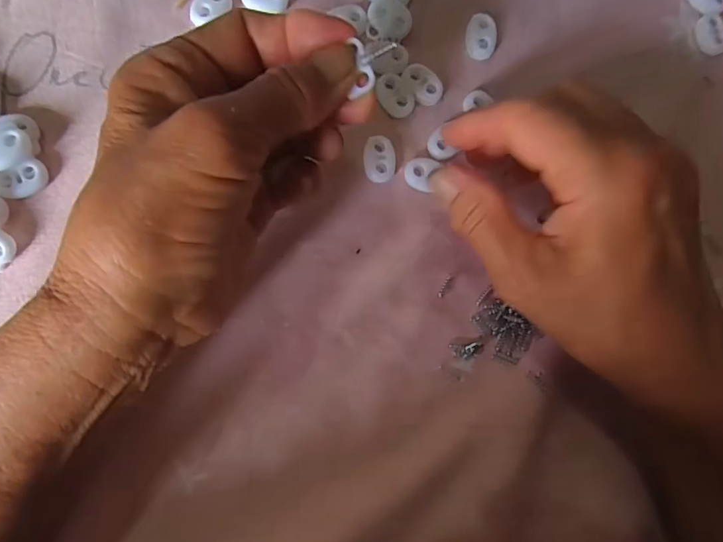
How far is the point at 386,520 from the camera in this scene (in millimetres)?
204

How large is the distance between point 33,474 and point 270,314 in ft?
0.355

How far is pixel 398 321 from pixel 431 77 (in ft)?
0.400

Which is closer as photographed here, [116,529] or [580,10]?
[116,529]

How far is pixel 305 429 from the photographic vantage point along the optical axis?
21.1 cm

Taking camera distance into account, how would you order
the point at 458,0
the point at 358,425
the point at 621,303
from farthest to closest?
the point at 458,0
the point at 358,425
the point at 621,303

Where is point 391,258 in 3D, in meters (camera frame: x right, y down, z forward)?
(0.014, -0.006, 0.231)

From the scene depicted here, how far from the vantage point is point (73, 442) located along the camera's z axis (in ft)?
0.475

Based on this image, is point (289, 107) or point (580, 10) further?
point (580, 10)

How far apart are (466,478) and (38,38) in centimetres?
28.1

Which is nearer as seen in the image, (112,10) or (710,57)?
(112,10)

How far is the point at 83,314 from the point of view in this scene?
125 mm

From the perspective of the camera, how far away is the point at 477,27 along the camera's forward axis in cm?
24.8

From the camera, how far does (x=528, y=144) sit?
0.602 feet

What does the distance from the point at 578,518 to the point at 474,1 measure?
0.268m

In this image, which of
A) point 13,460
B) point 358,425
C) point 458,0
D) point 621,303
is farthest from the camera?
point 458,0

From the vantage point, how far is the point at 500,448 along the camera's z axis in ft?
0.703

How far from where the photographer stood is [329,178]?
22.9 cm

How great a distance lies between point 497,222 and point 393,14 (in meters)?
0.118

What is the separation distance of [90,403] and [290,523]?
0.110 meters

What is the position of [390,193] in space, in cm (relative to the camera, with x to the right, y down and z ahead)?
(1.4, -3.7, 23.4)

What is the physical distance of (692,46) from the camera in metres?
0.274

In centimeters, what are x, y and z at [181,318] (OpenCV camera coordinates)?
(-5.8, 1.6, 14.6)
